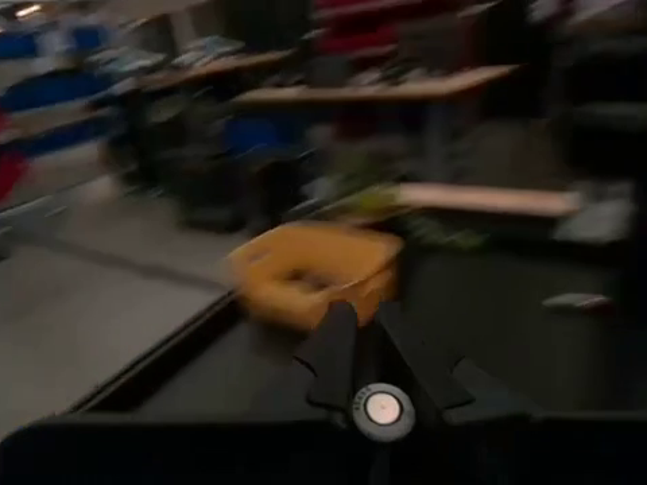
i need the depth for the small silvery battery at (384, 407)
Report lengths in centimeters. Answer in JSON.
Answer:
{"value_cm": 8.0}
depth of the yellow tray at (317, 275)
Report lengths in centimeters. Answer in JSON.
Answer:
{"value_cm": 48.4}
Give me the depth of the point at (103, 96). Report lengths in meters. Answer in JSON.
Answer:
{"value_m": 3.554}
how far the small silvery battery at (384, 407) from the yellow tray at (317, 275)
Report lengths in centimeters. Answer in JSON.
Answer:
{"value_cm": 40.4}
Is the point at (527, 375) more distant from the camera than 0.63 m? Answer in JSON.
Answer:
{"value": false}
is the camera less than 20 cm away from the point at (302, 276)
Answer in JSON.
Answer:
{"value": false}
